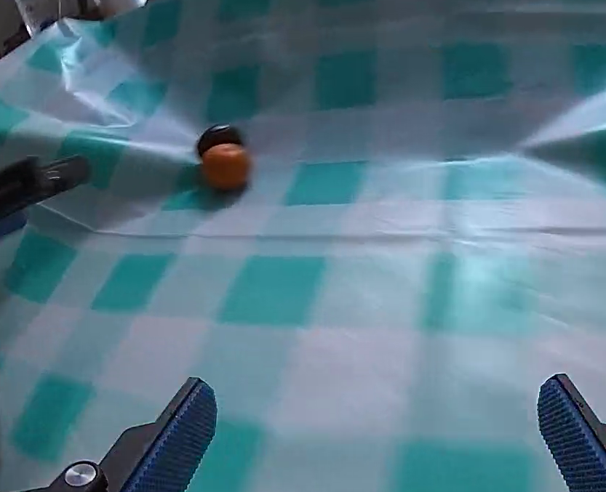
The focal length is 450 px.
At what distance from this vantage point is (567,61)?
0.989ft

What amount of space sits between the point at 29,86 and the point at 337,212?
0.342 meters

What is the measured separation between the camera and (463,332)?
196mm

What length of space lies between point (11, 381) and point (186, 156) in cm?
24.1

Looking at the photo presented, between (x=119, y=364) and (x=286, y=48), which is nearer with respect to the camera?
(x=119, y=364)

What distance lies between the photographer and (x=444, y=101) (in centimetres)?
33.9

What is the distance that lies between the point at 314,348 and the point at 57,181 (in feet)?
0.558

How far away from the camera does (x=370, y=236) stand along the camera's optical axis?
27.1cm

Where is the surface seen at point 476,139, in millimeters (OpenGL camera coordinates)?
(130, 83, -318)

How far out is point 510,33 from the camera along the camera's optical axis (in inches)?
12.68

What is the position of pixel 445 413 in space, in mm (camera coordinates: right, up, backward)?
(57, -69, -167)

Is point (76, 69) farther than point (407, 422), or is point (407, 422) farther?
point (76, 69)

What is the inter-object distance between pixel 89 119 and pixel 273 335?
0.301 metres

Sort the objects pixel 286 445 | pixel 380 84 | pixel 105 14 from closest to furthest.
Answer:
pixel 286 445 < pixel 380 84 < pixel 105 14

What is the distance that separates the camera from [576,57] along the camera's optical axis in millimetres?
299

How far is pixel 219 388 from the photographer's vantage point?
0.687 feet

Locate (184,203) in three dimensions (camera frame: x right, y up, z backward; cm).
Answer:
(-10.0, 3.5, -36.8)

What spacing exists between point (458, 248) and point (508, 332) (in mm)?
67

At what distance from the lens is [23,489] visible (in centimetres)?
18.4

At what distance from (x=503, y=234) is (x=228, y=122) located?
0.912 feet

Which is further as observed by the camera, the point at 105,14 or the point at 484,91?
the point at 105,14

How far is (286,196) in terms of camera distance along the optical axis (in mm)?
333

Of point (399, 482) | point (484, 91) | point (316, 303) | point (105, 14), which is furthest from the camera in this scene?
point (105, 14)
